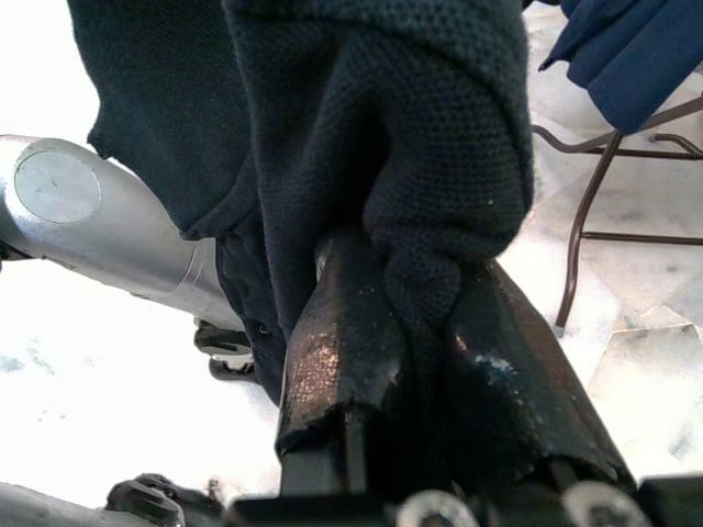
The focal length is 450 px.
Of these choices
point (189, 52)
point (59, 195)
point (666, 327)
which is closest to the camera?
point (189, 52)

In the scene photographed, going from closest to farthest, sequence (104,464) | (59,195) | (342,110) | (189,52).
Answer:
1. (342,110)
2. (189,52)
3. (59,195)
4. (104,464)

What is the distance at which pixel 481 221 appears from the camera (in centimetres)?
6.1

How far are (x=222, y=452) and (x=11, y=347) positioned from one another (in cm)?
47.6

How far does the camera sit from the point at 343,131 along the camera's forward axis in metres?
0.063

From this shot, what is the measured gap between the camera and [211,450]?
782 mm

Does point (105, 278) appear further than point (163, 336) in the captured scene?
No

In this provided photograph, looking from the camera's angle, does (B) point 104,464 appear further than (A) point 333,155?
Yes

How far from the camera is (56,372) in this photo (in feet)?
2.766

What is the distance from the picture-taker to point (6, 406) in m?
0.812

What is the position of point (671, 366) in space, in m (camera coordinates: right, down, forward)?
(0.665, 0.222, 0.923)

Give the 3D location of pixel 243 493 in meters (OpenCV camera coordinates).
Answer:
(-0.185, 0.395, 0.746)

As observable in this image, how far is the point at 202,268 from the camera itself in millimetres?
362

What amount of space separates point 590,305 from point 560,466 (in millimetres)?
1063

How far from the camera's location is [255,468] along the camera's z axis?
0.768 meters

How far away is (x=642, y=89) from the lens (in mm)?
477

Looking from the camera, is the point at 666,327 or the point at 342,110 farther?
the point at 666,327

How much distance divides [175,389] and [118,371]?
0.120 m

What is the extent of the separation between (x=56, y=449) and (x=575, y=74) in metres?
1.012

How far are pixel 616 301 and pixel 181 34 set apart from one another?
110.9cm

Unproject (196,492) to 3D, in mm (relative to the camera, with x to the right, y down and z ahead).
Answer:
(-247, 368, 698)

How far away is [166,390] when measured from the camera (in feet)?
2.723

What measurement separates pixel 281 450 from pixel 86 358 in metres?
0.949
